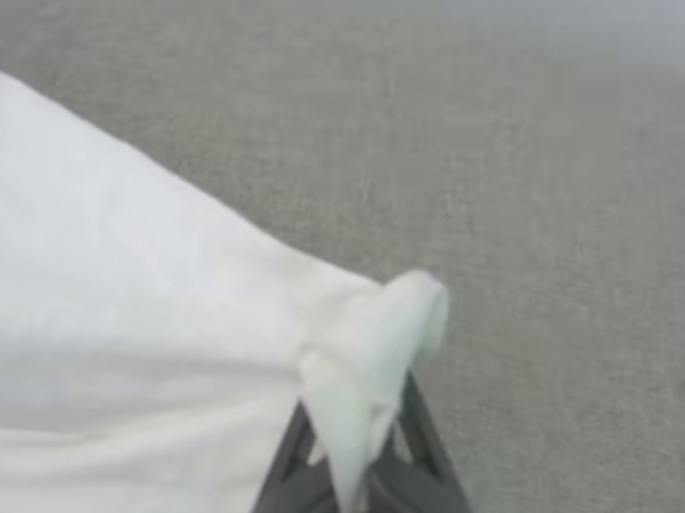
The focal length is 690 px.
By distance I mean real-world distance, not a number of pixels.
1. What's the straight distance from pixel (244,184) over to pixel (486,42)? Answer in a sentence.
The direct distance between pixel (244,184) and pixel (486,42) works out to 5.2 in.
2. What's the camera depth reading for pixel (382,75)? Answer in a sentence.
Relative to the camera, pixel (382,75) sits at a depth of 10.6 in.
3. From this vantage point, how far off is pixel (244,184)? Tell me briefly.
Pixel (244,184) sits 9.1 in from the camera.
